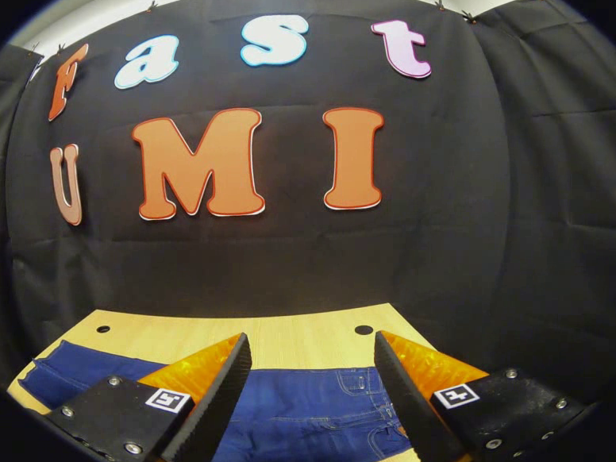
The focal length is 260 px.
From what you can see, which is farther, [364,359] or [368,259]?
[368,259]

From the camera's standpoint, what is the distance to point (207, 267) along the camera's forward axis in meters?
0.674

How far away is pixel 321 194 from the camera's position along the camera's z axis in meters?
0.679

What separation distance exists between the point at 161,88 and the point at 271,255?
643 mm

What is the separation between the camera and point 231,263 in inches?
26.84

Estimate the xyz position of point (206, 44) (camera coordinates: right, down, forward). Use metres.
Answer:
(-0.302, -0.628, 0.518)

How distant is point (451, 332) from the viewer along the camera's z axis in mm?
764

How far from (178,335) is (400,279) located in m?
0.717

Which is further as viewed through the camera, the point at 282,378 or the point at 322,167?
the point at 322,167

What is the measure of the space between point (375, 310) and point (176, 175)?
743mm

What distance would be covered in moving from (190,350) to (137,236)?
39.0 centimetres

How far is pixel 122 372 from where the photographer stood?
38.8 cm

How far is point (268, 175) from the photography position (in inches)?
25.25

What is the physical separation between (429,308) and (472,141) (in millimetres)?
664

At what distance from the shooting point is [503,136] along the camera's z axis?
606 mm

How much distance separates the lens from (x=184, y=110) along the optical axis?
1.842ft

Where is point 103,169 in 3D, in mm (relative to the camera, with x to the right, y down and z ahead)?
(-598, -199, 546)

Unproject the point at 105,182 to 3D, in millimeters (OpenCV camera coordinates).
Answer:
(-592, -154, 558)

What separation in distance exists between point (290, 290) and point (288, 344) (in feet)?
0.616

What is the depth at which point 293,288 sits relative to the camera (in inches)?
28.73

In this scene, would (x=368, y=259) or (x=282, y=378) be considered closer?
(x=282, y=378)
